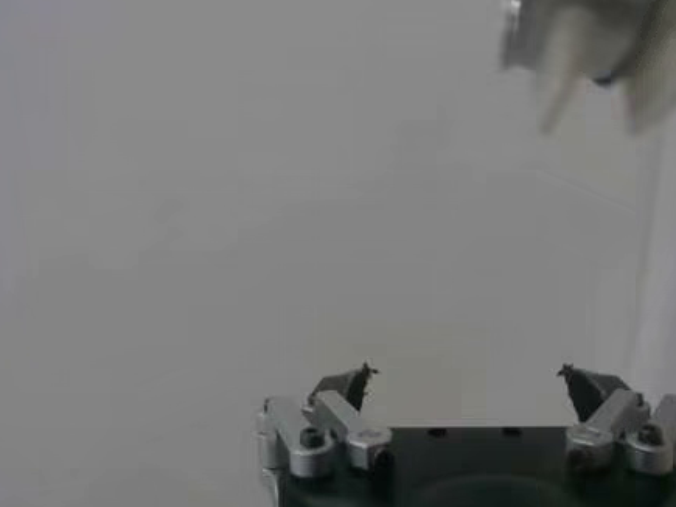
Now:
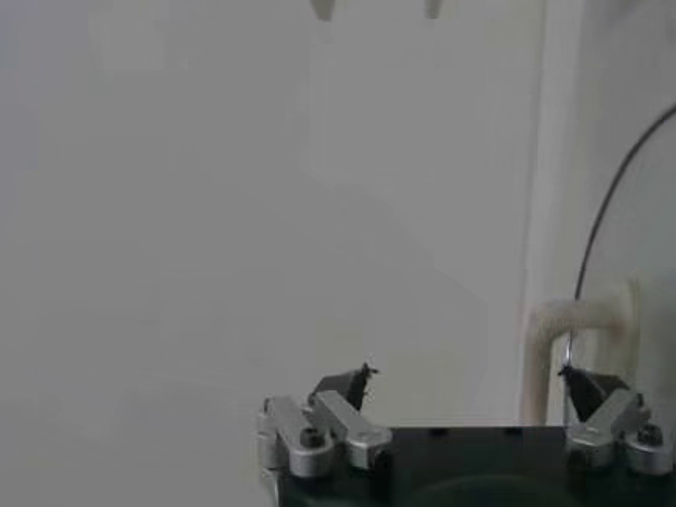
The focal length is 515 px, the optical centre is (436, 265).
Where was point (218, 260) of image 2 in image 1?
[357, 298]
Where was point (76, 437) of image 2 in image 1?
[230, 448]
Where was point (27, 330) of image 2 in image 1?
[195, 352]
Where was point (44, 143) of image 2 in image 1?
[218, 192]
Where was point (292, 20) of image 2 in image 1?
[429, 88]
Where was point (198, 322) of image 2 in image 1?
[337, 353]
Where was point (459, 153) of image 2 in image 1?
[574, 211]
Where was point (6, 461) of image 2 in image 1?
[172, 464]
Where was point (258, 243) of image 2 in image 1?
[393, 285]
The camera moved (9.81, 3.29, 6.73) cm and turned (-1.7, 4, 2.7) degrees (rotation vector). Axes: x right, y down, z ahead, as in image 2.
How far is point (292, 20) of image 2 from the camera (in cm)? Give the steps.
Match in image 1: (429, 88)
Lens distortion: small
With the camera's turn undone = (429, 88) rotated by (1.7, -4, -2.7) degrees = (384, 71)
Parallax in x = 384 - 292 = 92 px
Pixels from centre = 384 - 436 = -52 px
Depth = (focal length * move right - pixels from centre * move ahead) / parallax = (515 * 9.81 - (-52) * 6.73) / 92 = (5052.15 - (-349.96)) / 92 = 5402.11 / 92 = 58.7 cm
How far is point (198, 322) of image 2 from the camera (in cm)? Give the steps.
Match in image 1: (337, 353)
Lens distortion: small
With the camera's turn undone = (337, 353) rotated by (1.7, -4, -2.7) degrees = (304, 344)
Parallax in x = 304 - 198 = 106 px
Pixels from centre = 304 - 436 = -132 px
Depth = (focal length * move right - pixels from centre * move ahead) / parallax = (515 * 9.81 - (-132) * 6.73) / 106 = (5052.15 - (-888.36)) / 106 = 5940.51 / 106 = 56.0 cm
